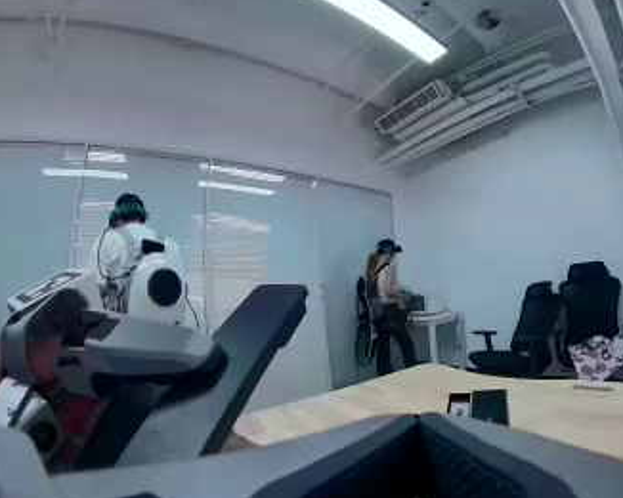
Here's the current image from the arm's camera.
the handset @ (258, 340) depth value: 0.19 metres
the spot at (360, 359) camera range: 2.90 metres
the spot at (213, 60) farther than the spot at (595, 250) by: 1.41 metres
